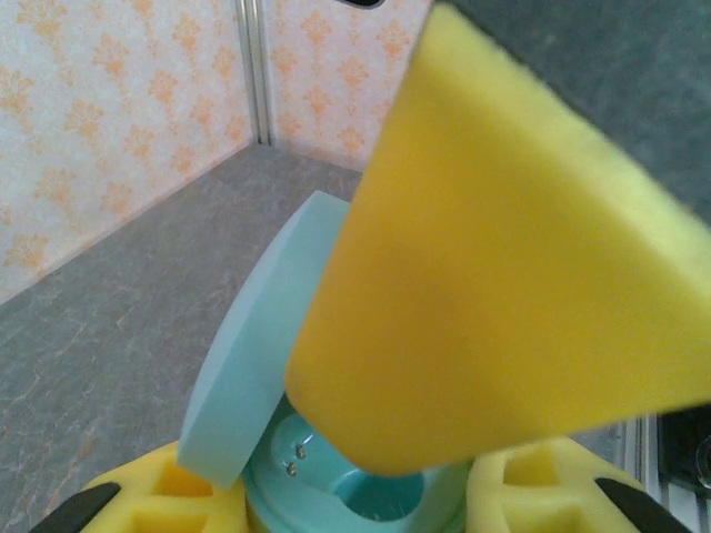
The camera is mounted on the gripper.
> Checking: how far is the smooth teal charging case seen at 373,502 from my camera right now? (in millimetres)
About 65 millimetres.
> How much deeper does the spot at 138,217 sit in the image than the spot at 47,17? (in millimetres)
About 183 millimetres.
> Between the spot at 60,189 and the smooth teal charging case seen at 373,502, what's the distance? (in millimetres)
About 665 millimetres.
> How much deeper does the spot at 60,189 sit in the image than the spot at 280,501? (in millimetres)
About 524 millimetres.
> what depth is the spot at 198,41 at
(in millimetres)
About 709 millimetres.
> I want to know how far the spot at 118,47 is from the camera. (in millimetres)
About 592 millimetres.
